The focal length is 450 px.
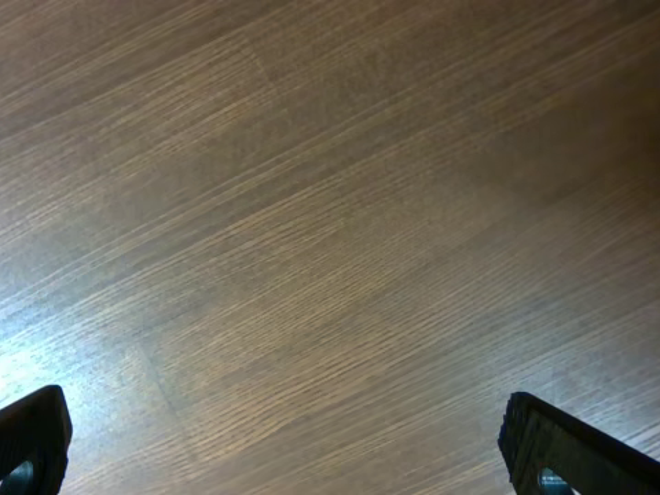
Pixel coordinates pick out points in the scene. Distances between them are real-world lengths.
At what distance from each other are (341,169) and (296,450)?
196 mm

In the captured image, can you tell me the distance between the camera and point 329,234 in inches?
12.05

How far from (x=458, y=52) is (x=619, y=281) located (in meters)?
0.189

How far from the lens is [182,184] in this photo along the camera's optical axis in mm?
300

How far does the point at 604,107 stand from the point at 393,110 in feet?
0.465

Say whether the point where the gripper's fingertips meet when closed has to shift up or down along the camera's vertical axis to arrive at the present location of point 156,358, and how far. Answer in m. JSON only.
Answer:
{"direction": "down", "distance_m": 0.043}

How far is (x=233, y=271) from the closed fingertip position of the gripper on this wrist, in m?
0.218

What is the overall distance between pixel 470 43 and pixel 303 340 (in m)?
0.232

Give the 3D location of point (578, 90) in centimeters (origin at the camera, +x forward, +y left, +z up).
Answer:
(31.3, -16.7, 10.6)

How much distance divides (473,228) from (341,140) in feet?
0.354

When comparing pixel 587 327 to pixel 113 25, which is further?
pixel 587 327

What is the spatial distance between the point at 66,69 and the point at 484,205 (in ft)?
0.994

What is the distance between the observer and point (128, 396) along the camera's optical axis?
30.2 centimetres

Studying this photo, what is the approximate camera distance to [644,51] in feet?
1.034

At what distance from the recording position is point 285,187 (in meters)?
0.304

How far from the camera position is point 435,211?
31.0 centimetres

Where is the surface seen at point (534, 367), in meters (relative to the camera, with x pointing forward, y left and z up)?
(0.316, -0.138, -0.082)

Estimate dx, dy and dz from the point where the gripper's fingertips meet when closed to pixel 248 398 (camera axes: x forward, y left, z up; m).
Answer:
(0.211, 0.049, -0.070)

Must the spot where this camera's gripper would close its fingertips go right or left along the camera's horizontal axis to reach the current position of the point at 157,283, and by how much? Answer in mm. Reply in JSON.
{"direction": "left", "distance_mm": 112}

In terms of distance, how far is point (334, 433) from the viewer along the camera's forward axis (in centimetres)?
31.0

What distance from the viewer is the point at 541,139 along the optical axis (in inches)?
12.31

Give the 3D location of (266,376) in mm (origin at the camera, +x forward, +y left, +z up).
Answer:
(306, 45, -89)

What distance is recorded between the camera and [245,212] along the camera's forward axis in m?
0.303
